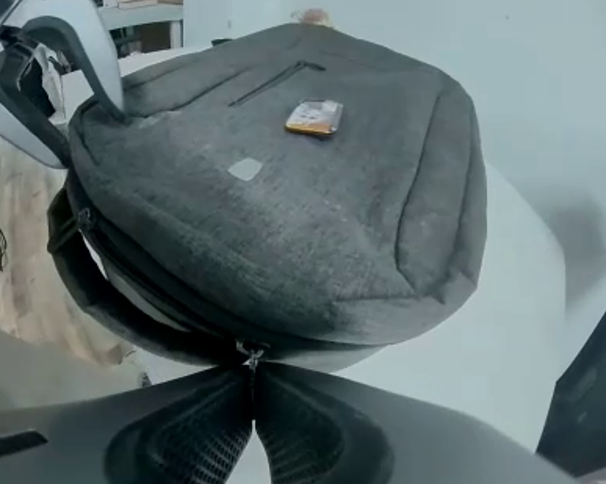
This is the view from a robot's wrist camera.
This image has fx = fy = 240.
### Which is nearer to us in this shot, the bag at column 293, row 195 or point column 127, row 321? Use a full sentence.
Of the bag at column 293, row 195 and point column 127, row 321, the one in front from the camera's view is point column 127, row 321.

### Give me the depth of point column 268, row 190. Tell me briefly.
Point column 268, row 190 is at a depth of 14.5 centimetres.

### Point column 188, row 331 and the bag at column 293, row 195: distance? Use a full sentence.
The real-world distance between point column 188, row 331 and the bag at column 293, row 195 is approximately 9.9 centimetres.

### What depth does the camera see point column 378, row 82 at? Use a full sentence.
In this image, the depth of point column 378, row 82 is roughly 25.2 centimetres.

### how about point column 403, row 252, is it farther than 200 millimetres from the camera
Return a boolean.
False

